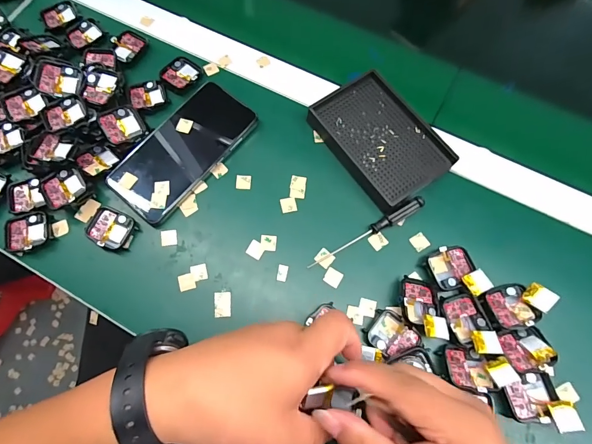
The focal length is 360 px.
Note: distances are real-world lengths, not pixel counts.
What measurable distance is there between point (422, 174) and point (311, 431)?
25.9 cm

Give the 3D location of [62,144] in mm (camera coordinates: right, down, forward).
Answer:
(-240, -80, 347)

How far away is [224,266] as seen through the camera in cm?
34.9

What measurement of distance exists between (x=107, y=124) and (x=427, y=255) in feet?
1.15

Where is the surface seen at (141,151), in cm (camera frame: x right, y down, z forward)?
(-16.4, -7.6, 36.7)

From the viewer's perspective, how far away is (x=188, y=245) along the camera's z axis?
0.35 meters

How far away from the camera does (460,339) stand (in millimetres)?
330

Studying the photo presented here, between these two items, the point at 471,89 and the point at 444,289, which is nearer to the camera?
the point at 444,289

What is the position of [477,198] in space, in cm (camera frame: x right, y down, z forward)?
(18.5, -2.4, 38.4)

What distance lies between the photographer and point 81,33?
1.357 ft

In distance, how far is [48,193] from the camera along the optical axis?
0.34 meters

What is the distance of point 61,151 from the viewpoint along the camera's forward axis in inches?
13.53

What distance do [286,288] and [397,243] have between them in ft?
0.39

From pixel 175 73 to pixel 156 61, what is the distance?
32 millimetres

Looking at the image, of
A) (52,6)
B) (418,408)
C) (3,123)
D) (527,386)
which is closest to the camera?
(418,408)

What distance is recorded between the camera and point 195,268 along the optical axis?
345mm

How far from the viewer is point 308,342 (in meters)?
0.23

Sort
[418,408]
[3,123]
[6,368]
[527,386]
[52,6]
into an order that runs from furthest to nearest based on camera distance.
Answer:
[6,368]
[52,6]
[3,123]
[527,386]
[418,408]

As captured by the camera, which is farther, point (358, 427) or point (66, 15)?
point (66, 15)

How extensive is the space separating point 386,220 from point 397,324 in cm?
9.8

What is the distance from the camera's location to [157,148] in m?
0.37

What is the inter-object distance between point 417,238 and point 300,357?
0.20m
